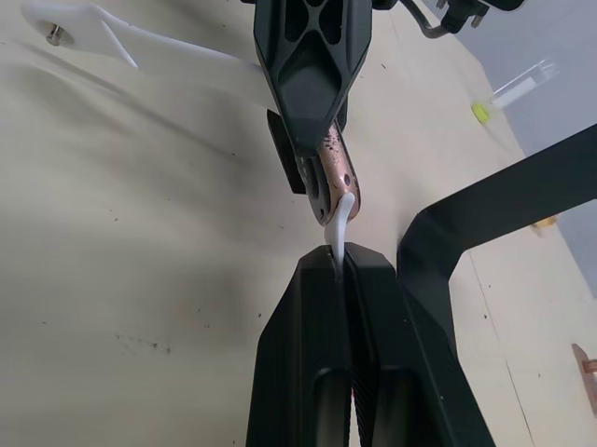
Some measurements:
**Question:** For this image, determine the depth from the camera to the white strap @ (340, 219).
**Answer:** 8.6 cm.

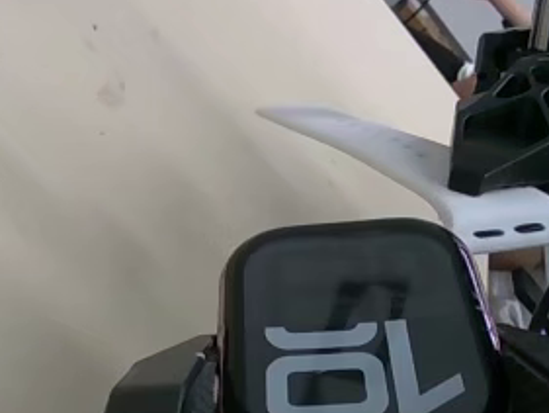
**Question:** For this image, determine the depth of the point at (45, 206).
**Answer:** 20.4 cm.

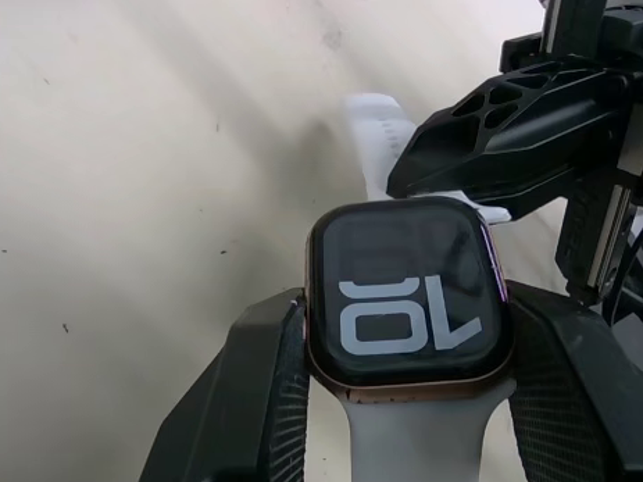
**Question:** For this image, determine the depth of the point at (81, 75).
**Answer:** 15.4 cm.

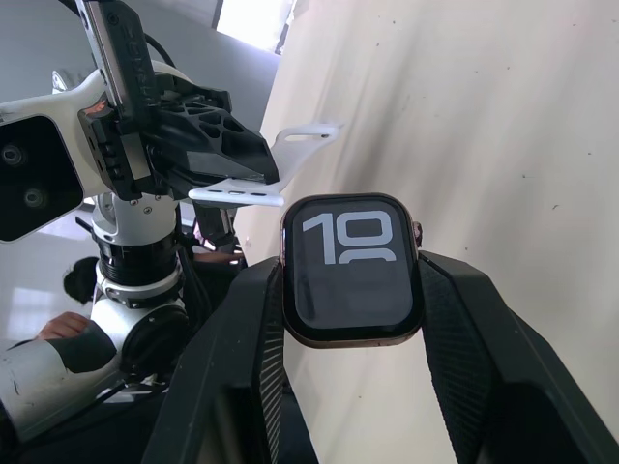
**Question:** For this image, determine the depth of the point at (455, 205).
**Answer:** 18.5 cm.

